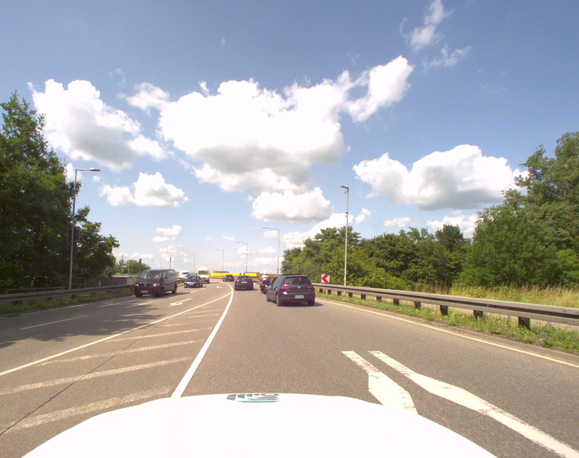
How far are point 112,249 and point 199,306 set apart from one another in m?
17.9

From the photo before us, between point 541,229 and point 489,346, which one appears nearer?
point 489,346

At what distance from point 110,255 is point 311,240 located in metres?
27.9

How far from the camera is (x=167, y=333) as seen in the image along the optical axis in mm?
7706

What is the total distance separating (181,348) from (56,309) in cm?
1145

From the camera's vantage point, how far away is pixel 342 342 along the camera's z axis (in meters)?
7.02

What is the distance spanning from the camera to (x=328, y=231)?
5116 cm

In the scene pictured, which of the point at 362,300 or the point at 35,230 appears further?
the point at 35,230

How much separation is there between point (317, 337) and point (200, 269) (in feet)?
152

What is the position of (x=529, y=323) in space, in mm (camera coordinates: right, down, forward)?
(5313, 2160, 7795)

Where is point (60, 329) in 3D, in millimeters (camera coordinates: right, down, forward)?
(-6631, 2821, 8243)

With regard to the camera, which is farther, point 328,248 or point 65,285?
point 328,248

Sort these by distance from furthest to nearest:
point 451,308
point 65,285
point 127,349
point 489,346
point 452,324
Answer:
point 65,285, point 451,308, point 452,324, point 489,346, point 127,349

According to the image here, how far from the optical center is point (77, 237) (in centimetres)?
2041

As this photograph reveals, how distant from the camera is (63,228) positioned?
1677 cm

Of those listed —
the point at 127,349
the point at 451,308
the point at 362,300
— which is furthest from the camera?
the point at 362,300

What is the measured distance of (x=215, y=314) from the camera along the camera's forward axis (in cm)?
1157

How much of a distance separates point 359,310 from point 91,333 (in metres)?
9.73

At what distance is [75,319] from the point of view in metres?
10.1

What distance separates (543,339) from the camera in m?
6.60

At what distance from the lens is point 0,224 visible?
1731 cm

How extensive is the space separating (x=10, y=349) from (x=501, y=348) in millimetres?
9975

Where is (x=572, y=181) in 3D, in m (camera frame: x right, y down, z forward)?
(41.90, -6.52, 55.81)
